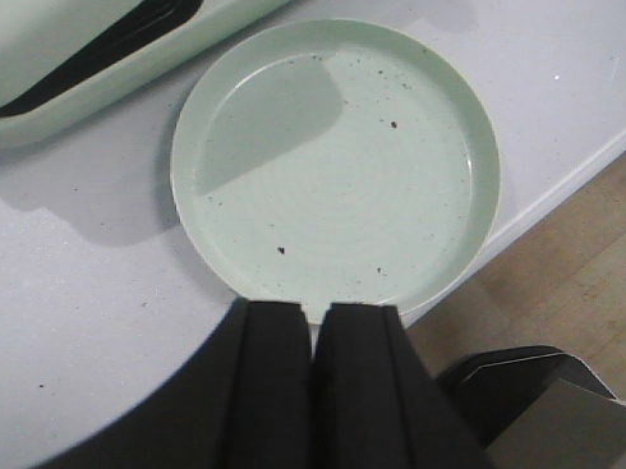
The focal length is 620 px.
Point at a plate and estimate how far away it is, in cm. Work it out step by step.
Position in the image: (336, 162)
Edges: (173, 186), (497, 153)
Apparent size = sqrt((497 - 173)^2 + (186 - 153)^2) = 326 px
Actual size: about 18.4 cm
Distance from the camera = focal length * actual size / apparent size = 620 * 18.4 / 326 = 35.0 cm
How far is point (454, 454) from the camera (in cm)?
7.6
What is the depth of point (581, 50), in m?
0.406
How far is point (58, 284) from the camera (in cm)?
33.8
